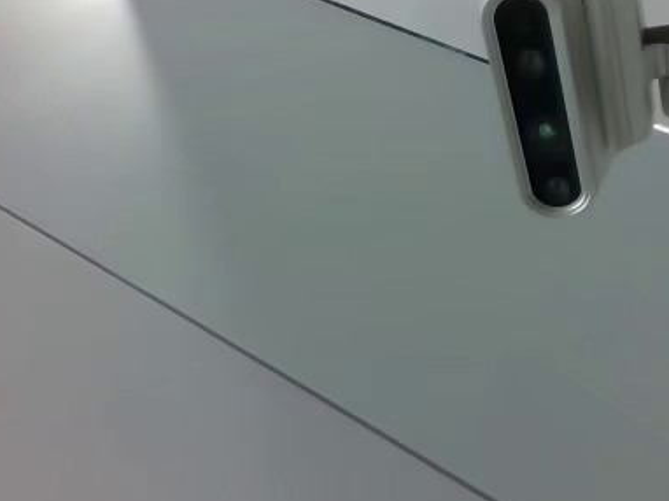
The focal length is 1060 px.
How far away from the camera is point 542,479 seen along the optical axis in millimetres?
644

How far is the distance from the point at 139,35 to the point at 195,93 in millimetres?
109

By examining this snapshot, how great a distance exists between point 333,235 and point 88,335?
19.4 centimetres

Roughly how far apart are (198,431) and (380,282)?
0.175 metres

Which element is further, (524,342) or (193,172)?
(193,172)

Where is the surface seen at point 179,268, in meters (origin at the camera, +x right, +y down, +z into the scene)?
(-0.112, 0.013, 0.764)

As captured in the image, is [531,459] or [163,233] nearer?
[531,459]

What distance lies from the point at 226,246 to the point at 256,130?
140mm

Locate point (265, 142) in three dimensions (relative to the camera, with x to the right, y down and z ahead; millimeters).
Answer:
(-57, -89, 871)

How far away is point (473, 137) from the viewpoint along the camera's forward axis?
0.878 metres

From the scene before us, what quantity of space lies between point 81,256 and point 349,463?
261 millimetres

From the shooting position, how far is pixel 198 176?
83.9 centimetres

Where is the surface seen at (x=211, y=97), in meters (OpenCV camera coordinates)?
(-0.106, -0.132, 0.914)

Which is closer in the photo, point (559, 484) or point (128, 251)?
point (559, 484)

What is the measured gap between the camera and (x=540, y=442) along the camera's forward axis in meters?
0.662

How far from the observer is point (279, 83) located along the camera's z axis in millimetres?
930

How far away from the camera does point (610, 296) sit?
0.751 m

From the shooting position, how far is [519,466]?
0.649 meters

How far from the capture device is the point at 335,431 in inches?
26.18

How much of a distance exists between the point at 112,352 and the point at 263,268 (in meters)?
0.125

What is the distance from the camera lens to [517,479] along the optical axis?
643 millimetres
